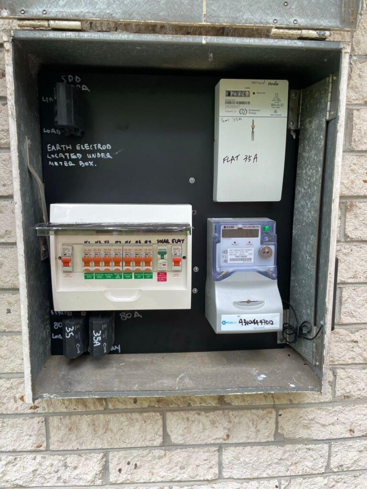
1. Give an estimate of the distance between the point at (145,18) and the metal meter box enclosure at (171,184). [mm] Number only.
293
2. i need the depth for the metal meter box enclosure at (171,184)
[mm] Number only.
837
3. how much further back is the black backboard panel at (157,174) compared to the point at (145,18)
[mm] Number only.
167
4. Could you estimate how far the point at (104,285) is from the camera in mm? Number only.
780
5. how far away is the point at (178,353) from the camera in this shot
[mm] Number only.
869
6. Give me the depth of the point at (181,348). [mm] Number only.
874
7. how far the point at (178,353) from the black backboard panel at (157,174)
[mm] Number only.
363
